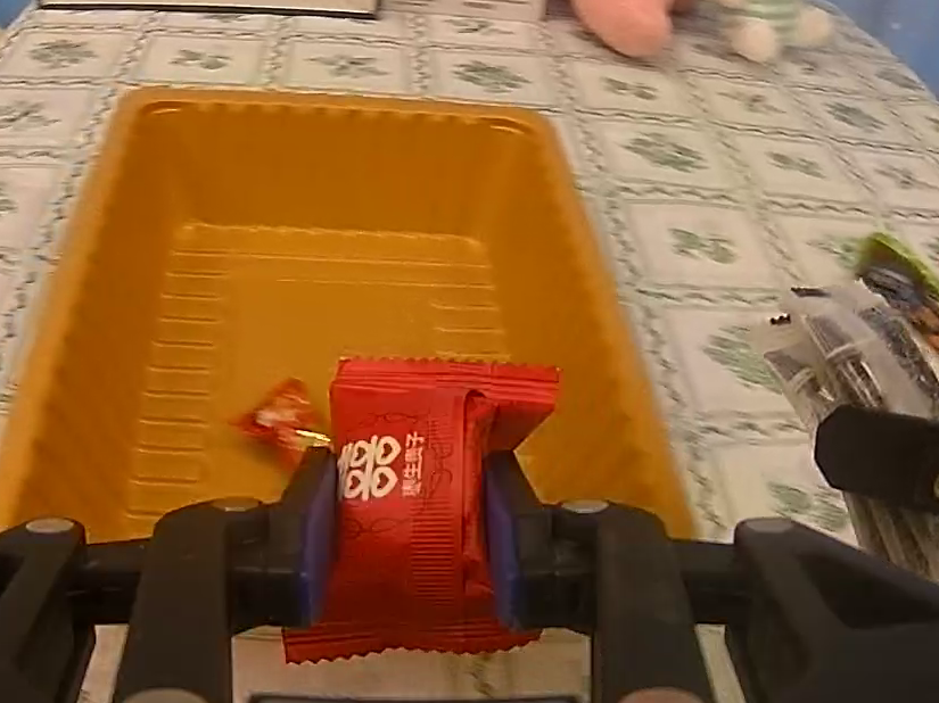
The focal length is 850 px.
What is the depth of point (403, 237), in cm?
43.6
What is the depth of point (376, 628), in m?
0.131
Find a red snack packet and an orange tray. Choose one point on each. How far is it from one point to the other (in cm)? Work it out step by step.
Red snack packet: pixel (426, 511), depth ≈ 13.3 cm
Orange tray: pixel (323, 135), depth ≈ 41.1 cm
Difference across the image ≈ 11.2 cm
Depth difference = 41.1 - 13.3 = 27.8 cm
Straight-line distance = sqrt(difference across the image^2 + depth difference^2) = sqrt(11.2^2 + 27.8^2) = 30.0 cm
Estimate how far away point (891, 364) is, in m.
0.178
